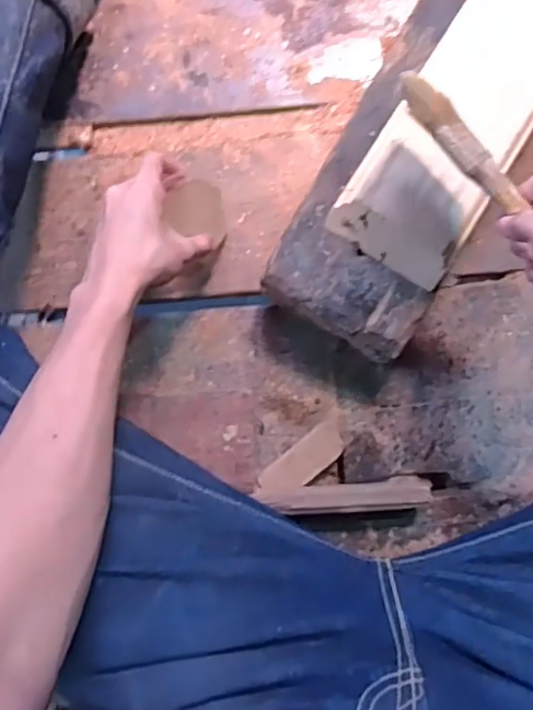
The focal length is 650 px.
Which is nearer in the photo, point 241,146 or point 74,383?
point 74,383

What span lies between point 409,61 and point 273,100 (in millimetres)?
153

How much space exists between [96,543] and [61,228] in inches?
13.53

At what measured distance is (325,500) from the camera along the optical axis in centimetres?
58.1

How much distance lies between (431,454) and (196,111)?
407mm

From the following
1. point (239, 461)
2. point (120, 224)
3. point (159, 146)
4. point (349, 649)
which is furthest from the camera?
point (159, 146)

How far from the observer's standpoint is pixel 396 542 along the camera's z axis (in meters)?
0.61

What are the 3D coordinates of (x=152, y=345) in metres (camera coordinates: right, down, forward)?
(-0.107, -0.012, 0.634)

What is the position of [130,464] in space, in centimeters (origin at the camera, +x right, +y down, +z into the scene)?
(-9.1, 7.2, 46.4)

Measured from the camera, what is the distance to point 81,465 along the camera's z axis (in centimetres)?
40.7

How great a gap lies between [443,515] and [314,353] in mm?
189

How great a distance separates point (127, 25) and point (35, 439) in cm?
45.1

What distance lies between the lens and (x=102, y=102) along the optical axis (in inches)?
25.25

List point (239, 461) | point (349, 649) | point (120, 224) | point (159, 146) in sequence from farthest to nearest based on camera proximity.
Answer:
point (159, 146) > point (239, 461) > point (120, 224) > point (349, 649)

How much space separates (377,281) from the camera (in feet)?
1.76

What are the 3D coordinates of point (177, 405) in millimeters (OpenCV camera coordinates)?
(-76, 42, 588)

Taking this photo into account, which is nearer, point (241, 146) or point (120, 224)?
point (120, 224)

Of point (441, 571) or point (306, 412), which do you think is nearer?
point (441, 571)

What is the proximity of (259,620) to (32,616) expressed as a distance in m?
0.14

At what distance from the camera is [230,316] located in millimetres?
629

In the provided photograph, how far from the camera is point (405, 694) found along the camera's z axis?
1.276 ft

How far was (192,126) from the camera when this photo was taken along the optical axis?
0.64 metres

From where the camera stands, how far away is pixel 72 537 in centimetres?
38.9
